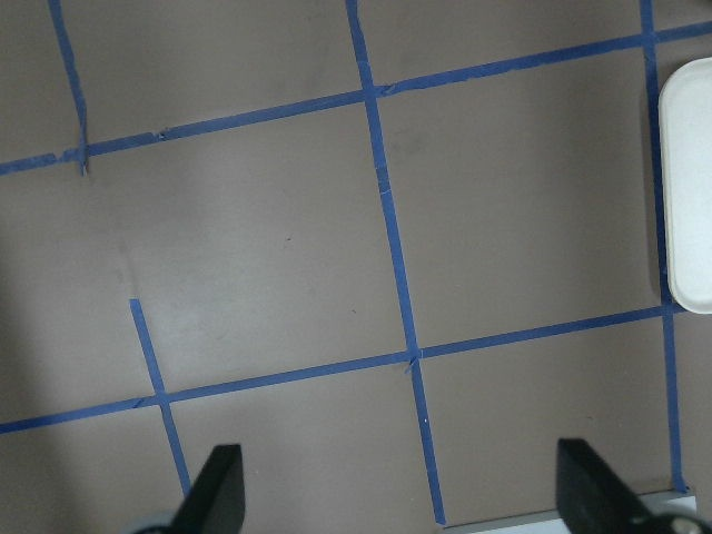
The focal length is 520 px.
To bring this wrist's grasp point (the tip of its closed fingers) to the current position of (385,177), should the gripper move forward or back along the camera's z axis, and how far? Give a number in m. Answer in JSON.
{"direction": "forward", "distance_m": 0.296}

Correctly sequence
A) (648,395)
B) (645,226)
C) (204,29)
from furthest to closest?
(648,395), (645,226), (204,29)

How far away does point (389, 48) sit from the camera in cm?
43.4

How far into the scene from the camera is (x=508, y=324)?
482mm

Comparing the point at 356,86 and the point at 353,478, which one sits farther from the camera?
the point at 353,478

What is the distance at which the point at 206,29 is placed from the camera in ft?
1.415

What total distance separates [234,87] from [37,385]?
341 mm

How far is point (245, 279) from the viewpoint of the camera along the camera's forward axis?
47.5 cm

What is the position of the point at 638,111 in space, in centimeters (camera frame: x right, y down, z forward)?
(24.0, -13.3, 44.3)

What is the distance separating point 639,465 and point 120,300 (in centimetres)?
52.6

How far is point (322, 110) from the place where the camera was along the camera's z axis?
0.445 meters

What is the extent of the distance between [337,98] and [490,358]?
27.5 cm

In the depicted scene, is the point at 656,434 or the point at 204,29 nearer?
the point at 204,29

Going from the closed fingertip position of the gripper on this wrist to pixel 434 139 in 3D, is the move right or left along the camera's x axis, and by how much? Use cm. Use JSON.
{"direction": "right", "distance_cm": 5.4}

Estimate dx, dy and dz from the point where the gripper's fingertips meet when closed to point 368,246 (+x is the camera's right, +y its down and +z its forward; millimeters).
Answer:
(-2, -76, 308)

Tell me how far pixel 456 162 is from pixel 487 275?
0.106 metres

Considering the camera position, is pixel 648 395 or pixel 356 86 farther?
pixel 648 395

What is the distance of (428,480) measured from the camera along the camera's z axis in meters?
0.516

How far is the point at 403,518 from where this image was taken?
0.525 metres

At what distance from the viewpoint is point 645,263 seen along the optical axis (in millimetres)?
470

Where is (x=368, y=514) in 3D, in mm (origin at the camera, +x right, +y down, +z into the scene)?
(11, 251, 524)

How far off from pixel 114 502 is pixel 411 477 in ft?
0.991

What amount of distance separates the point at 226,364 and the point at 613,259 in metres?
0.371

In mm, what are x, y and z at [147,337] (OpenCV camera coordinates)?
(-198, 66, 486)

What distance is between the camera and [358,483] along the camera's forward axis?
0.517 metres

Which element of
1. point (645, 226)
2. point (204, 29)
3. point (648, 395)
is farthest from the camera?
point (648, 395)

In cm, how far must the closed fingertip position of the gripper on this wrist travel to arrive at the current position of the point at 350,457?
37.5
